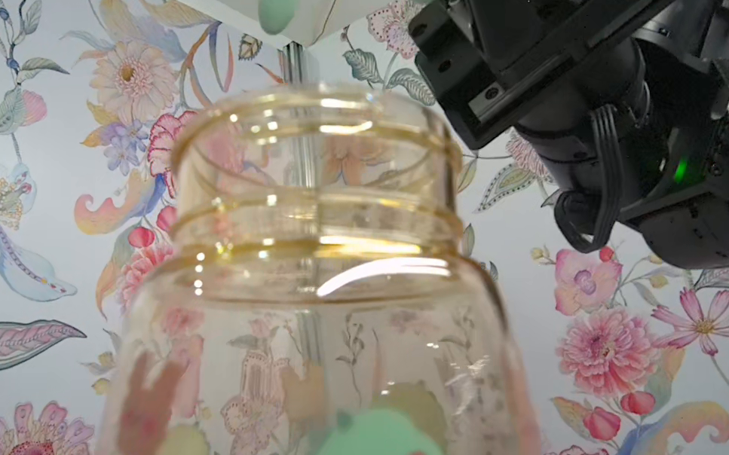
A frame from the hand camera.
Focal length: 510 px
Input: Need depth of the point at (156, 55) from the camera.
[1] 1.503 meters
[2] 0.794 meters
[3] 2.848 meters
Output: [2] 0.794 meters
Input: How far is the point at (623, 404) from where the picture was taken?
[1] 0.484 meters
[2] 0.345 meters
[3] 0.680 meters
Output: [3] 0.680 meters
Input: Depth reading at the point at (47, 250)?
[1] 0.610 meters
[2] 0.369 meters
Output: [1] 0.610 meters
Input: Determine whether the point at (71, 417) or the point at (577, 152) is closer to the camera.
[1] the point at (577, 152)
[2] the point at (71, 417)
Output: [1] the point at (577, 152)
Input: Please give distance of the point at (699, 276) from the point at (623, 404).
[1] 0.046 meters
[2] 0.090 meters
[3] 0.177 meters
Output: [3] 0.177 meters
